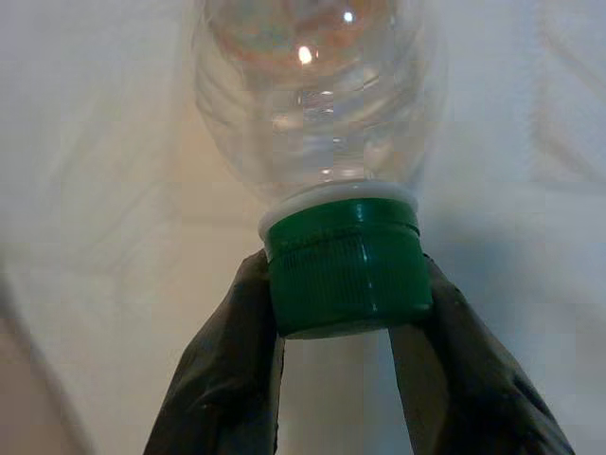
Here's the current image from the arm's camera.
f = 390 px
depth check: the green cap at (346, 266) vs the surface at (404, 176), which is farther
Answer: the surface at (404, 176)
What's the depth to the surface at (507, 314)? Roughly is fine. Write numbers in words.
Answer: five inches
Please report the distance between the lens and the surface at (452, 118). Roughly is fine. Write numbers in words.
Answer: five inches
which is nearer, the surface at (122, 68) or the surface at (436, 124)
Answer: the surface at (436, 124)
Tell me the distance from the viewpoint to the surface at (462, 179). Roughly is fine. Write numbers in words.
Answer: five inches
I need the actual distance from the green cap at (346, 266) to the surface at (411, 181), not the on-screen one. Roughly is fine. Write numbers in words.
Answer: three inches
